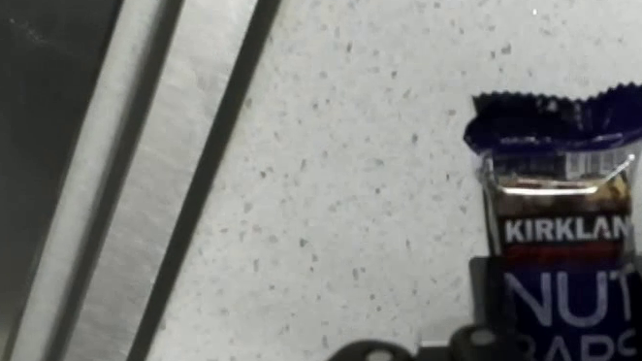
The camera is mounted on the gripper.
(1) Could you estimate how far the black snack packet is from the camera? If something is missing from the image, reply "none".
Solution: approx. 149 mm
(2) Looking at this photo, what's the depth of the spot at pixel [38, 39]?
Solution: approx. 409 mm
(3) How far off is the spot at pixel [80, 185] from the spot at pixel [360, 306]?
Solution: approx. 110 mm
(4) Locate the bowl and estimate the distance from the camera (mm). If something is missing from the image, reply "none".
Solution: none
